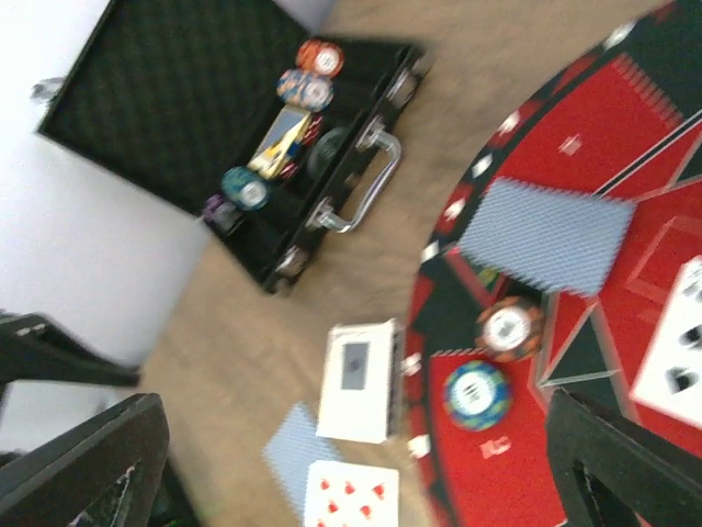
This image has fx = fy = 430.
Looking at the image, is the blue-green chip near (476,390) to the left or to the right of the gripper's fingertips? Right.
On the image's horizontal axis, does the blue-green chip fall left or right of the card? Right.
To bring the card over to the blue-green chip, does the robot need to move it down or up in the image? Up.
